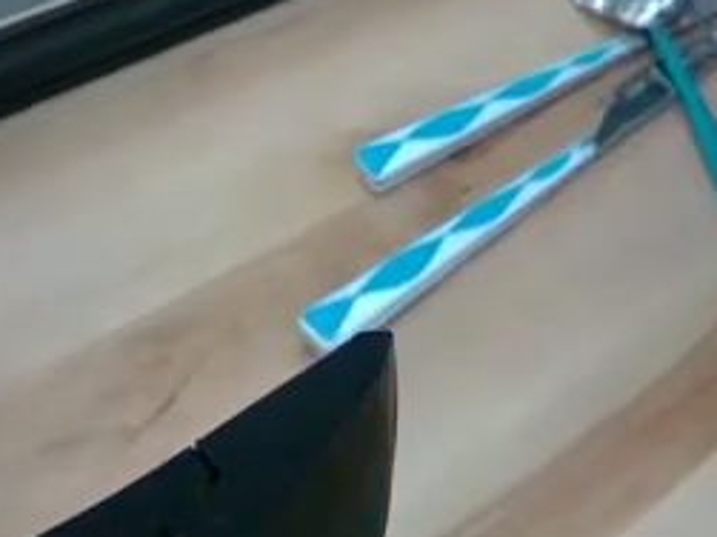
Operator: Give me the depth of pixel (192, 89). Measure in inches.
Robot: Around 13.1in.
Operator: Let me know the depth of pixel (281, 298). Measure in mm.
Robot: Maybe 285mm.
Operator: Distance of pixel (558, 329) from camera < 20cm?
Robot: No
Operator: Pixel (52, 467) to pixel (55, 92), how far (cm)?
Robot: Around 13.5cm.
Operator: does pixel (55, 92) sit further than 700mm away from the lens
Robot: No
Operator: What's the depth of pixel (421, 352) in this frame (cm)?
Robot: Estimated at 27.4cm.
